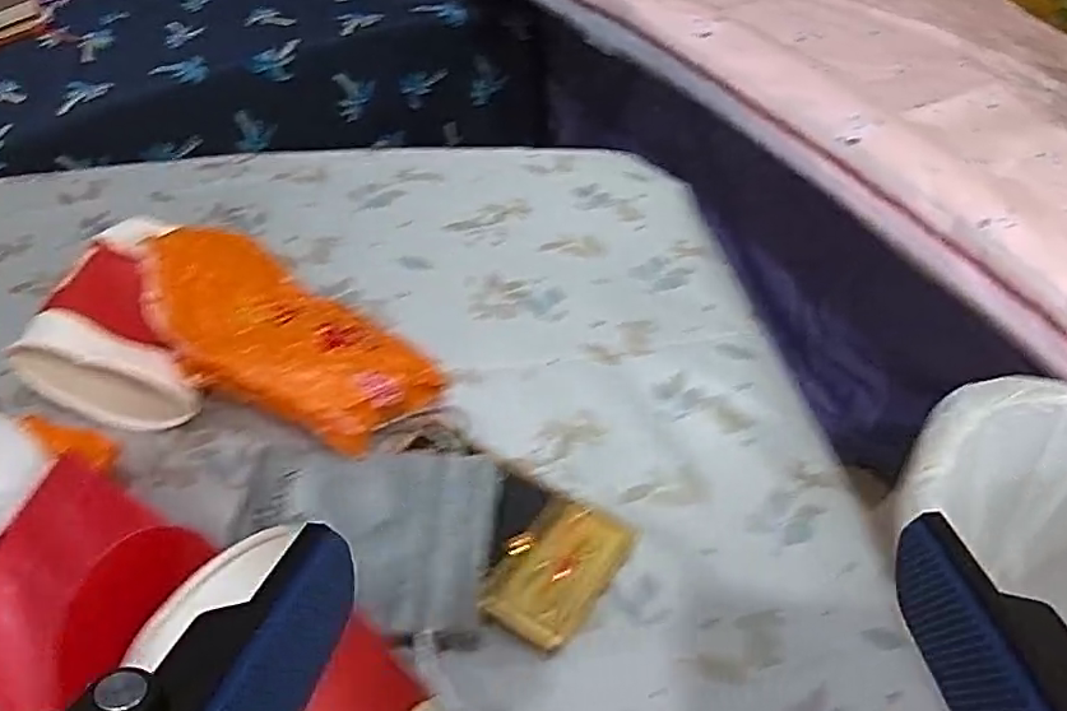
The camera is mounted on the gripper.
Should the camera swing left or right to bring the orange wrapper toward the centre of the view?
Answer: left
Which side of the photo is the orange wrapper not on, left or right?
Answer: right
